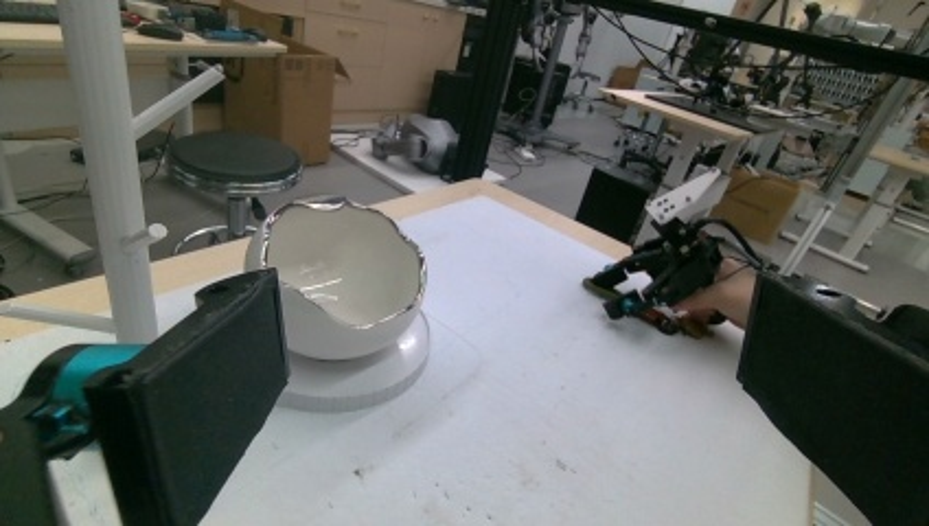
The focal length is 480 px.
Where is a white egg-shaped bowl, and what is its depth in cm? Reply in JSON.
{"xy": [342, 257], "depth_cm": 40.6}
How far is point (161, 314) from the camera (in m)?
0.388
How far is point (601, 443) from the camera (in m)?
0.376
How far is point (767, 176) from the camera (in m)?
2.787
